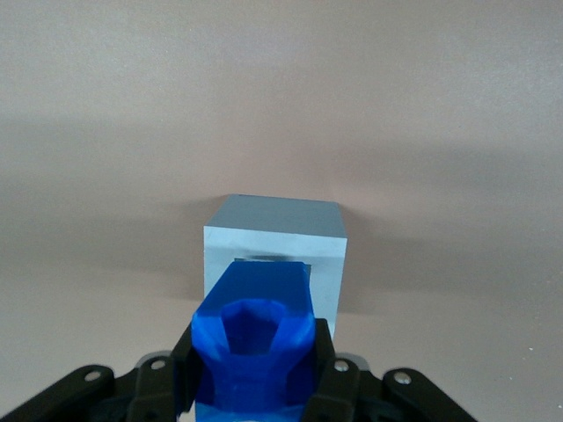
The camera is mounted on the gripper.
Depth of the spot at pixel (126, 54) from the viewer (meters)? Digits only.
0.252
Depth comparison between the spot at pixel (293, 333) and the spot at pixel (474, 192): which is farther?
spot at pixel (474, 192)
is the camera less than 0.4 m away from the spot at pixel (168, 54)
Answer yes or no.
Yes.
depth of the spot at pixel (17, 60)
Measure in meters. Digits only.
0.255
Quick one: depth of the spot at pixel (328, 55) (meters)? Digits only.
0.247
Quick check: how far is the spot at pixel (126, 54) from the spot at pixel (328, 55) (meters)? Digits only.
0.151
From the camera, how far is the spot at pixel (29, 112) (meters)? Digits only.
0.266
